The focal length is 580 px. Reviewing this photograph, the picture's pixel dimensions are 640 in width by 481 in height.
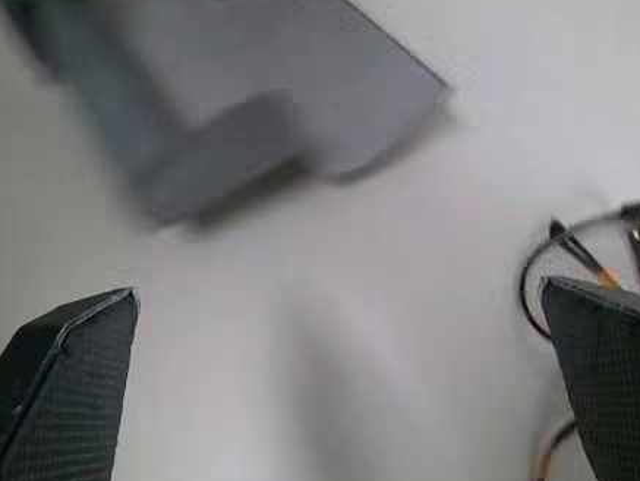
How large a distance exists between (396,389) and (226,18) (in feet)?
0.614

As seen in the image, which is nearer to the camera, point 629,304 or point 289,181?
point 629,304

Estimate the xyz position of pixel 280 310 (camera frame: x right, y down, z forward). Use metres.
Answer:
(-0.013, 0.022, 0.185)

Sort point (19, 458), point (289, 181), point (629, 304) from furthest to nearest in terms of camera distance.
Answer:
point (289, 181) → point (629, 304) → point (19, 458)

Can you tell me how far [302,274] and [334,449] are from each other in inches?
2.27

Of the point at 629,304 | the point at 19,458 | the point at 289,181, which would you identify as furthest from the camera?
the point at 289,181

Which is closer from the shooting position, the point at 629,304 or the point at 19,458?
the point at 19,458

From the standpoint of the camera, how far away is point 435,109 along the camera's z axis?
0.241 meters

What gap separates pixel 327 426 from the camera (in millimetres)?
165

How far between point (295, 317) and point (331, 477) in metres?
0.050

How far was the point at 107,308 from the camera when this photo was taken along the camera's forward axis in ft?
0.278

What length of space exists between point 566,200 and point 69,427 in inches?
7.73

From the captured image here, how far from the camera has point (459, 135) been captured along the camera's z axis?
0.767 ft

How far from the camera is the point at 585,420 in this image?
8.9 centimetres

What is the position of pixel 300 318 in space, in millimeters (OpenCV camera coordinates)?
(-6, 25, 184)

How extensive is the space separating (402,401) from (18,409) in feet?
0.424

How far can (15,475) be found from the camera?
5.6cm

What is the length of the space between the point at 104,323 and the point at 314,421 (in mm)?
97

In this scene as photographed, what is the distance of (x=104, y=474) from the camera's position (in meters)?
0.079

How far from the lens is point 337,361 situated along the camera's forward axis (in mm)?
176

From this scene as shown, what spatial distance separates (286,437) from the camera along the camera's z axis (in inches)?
6.39

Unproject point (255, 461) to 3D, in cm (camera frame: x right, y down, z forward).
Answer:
(-1.8, 6.1, 15.8)
